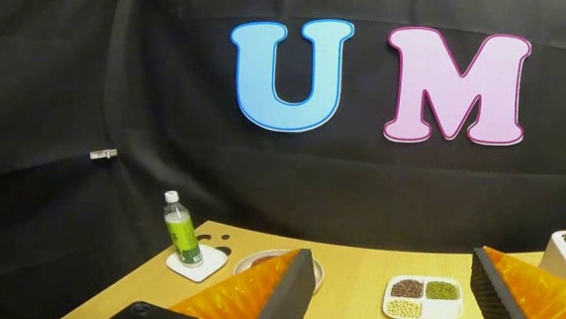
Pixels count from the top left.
The estimated distance from the white square coaster seen at (197, 265) to the white divided tray seen at (423, 300) is 51.5 centimetres.
Comparing the white square coaster seen at (197, 265) with the white divided tray seen at (423, 300), the nearer to the camera is the white divided tray.
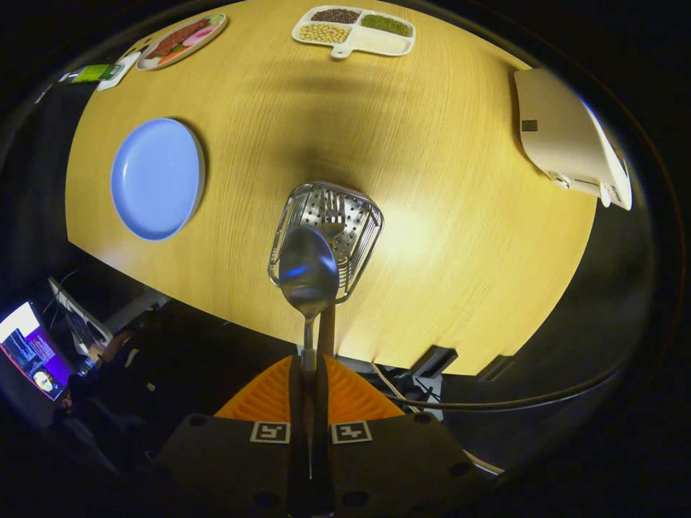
The estimated distance from the wooden worktop seen at (457, 216) to the point at (255, 285) is 27.6 centimetres.
Comparing the wooden worktop seen at (457, 216) with the point at (255, 285), the nearer to the camera is the wooden worktop seen at (457, 216).
